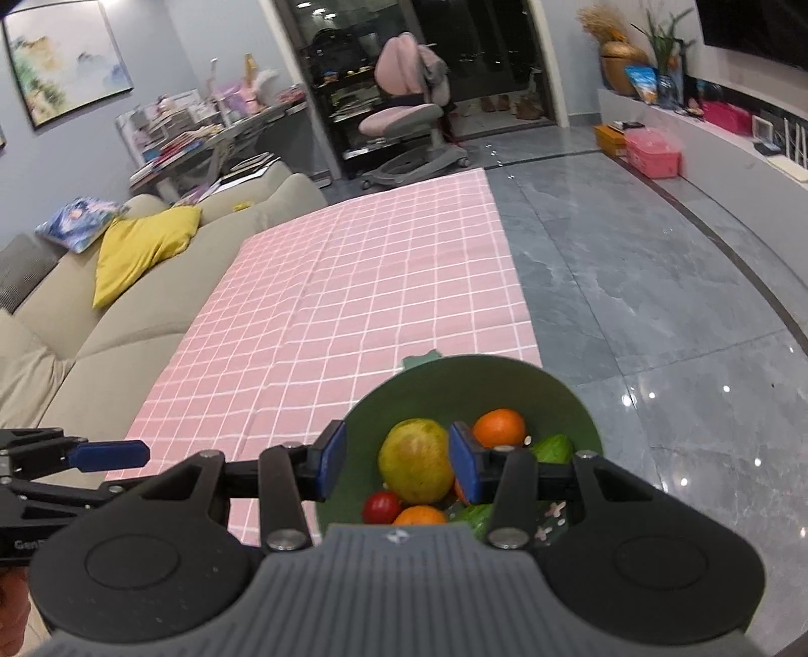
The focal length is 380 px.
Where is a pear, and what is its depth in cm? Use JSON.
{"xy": [414, 460], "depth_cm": 26.9}
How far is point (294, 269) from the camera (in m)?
0.72
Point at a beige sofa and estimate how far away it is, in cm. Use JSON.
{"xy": [127, 314], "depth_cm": 91.4}
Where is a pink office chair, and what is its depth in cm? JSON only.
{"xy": [404, 113], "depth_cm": 176.7}
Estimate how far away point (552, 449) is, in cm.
24.0
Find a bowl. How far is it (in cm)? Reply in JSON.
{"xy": [505, 379], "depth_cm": 28.9}
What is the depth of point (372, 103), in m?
2.27
